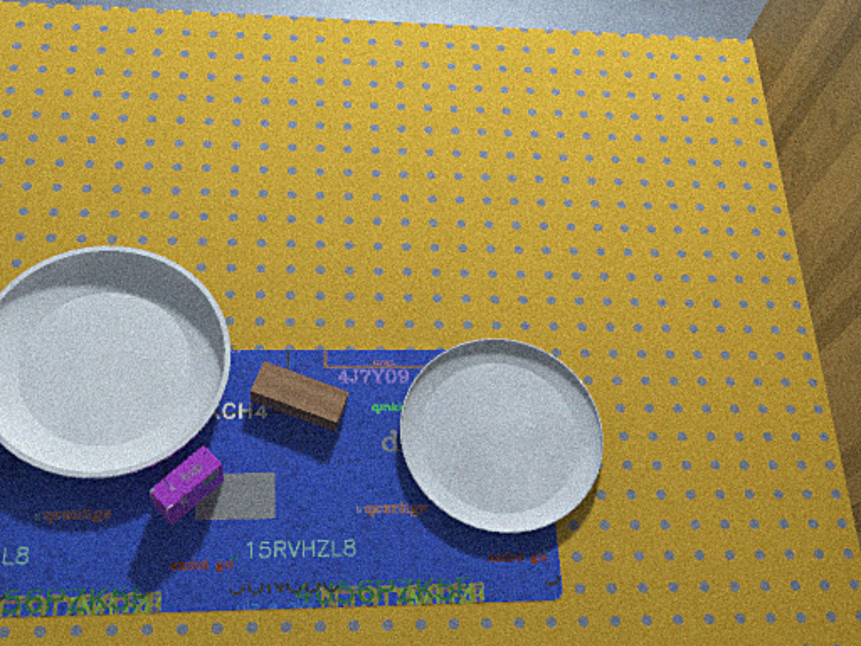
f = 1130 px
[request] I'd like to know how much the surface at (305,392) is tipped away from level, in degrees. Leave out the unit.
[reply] 0
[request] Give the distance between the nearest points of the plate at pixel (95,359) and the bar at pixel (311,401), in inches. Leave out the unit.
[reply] 0.8
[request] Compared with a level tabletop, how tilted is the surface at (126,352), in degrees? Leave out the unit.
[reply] 0
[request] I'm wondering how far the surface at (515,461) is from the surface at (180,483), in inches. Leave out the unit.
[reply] 10.7
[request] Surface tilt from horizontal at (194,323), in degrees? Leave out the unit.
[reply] 22
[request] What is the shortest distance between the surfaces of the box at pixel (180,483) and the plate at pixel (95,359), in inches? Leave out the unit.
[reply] 0.6
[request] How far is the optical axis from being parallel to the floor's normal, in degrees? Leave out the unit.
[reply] 27
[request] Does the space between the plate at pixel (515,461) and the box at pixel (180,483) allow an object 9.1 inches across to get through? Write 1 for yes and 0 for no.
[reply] 0
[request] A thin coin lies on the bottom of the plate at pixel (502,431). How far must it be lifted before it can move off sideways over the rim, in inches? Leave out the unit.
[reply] 0.4
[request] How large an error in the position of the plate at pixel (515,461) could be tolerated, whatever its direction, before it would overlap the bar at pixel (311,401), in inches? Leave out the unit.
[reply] 1.8
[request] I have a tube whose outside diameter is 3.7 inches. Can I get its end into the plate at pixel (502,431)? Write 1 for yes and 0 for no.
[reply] 1
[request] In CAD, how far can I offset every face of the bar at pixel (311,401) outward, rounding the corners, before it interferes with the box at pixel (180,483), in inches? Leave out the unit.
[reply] 2.5
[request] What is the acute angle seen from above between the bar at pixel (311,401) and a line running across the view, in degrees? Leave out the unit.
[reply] 19
